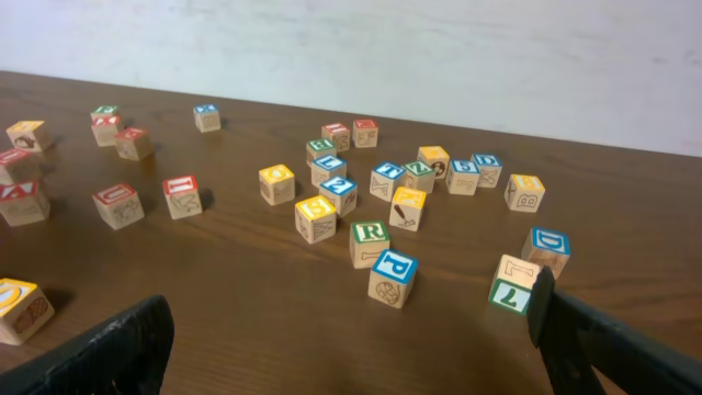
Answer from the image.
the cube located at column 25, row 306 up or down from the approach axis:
down
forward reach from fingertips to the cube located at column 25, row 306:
11.5 cm
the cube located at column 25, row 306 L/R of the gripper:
left
